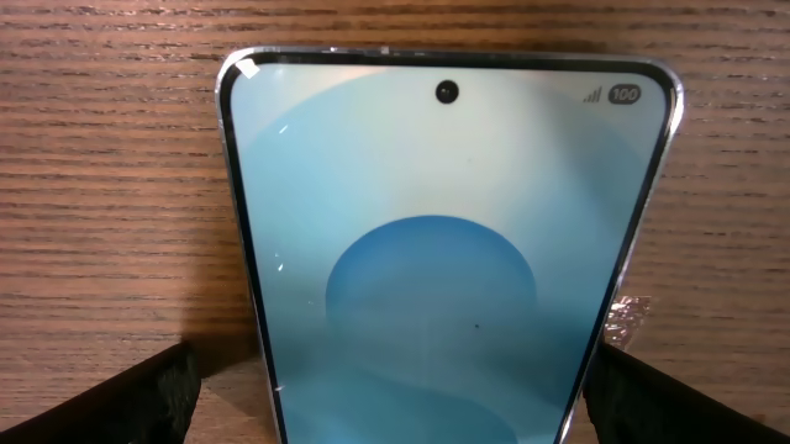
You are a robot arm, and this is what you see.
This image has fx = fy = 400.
### What is the distance that the fingertips are from the phone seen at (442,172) in centimeters?
Something like 5.2 cm.

